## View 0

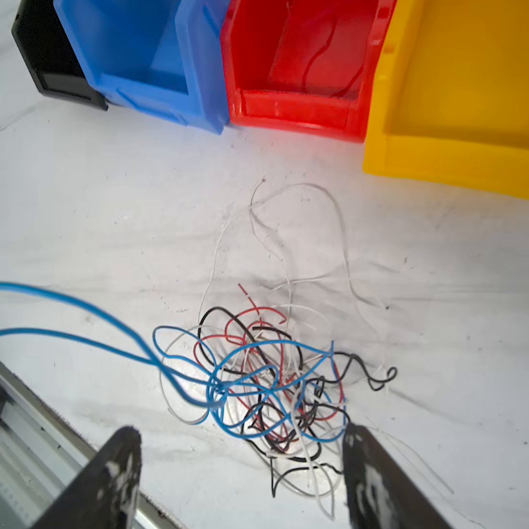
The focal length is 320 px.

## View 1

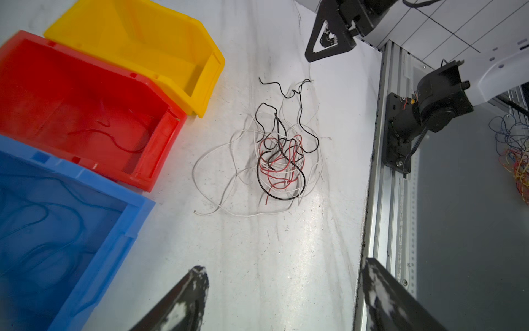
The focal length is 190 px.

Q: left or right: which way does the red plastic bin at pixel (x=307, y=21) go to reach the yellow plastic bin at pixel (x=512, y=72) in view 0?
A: right
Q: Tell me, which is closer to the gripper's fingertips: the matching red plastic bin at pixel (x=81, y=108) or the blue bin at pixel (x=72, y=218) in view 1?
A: blue bin
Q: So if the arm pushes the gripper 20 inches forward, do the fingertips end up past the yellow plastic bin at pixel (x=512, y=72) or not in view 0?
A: yes
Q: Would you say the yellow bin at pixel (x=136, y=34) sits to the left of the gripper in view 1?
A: yes
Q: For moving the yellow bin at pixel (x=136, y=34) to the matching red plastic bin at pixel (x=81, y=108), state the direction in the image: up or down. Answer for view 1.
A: down
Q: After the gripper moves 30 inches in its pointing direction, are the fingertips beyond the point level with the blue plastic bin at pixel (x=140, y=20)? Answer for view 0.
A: yes
